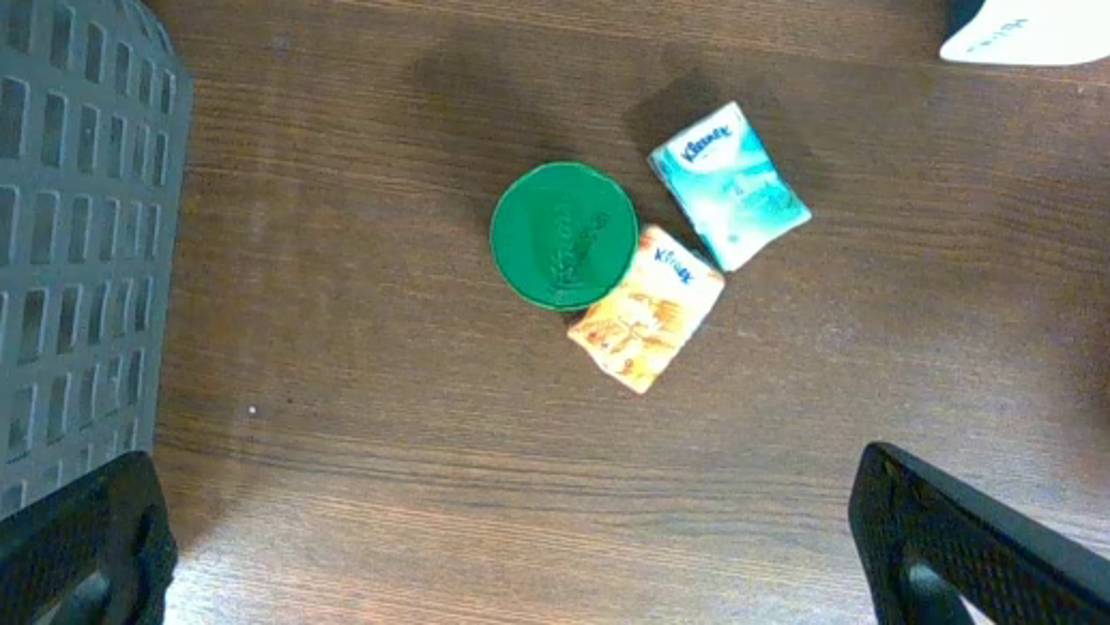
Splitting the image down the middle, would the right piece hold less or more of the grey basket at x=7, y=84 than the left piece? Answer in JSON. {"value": "less"}
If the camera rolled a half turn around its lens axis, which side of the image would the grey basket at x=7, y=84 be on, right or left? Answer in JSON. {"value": "right"}
